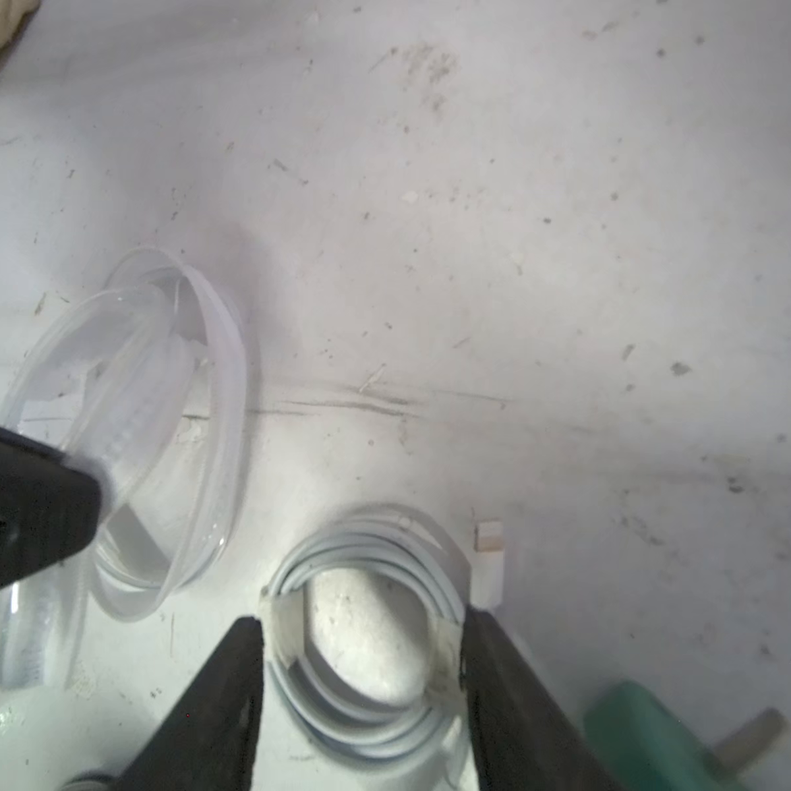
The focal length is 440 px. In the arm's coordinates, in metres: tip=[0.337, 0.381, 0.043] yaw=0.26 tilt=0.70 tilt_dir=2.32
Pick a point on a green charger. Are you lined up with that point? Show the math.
Green charger: at (643, 743)
Spot straight below the gripper: (394, 604)
Offset right in the picture ~ 0.054 m
Offset up in the picture ~ -0.018 m
Picture right, in the arm's axes = (cos(yaw), sin(yaw)) = (cos(0.26), sin(0.26)) = (0.966, 0.257)
Picture up, in the arm's axes = (-sin(yaw), cos(yaw)) = (-0.257, 0.966)
Move = offset right * picture right + offset up * picture up = 0.054 * (0.966, 0.257) + (-0.018) * (-0.257, 0.966) = (0.057, -0.004) m
New position = tip + move = (0.337, 0.381) + (0.057, -0.004) = (0.394, 0.377) m
Length of the move = sqrt(0.057**2 + (-0.004)**2) = 0.057 m
Lined up (within 0.02 m)? 0.057 >= 0.02, so no
